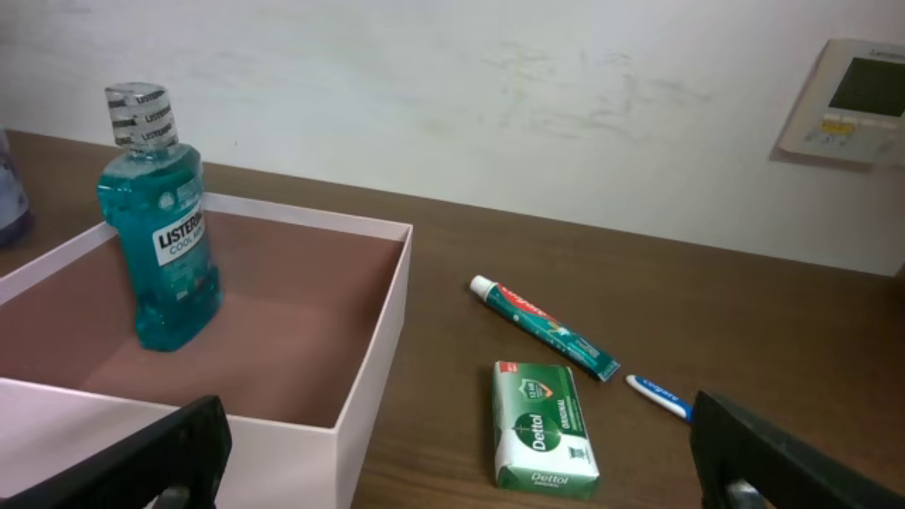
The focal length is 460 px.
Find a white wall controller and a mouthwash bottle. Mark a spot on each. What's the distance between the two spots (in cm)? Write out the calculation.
White wall controller: at (846, 122), depth ≈ 51.2 cm
Mouthwash bottle: at (149, 185), depth ≈ 26.6 cm
Gap in the image plane ≈ 63.3 cm
Depth gap = 51.2 - 26.6 = 24.6 cm
Distance = √(gap in the image plane² + depth gap²) = √(63.3² + 24.6²) = 67.9 cm
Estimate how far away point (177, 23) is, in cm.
55.9
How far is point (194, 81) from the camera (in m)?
0.591
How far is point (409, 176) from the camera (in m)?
0.622
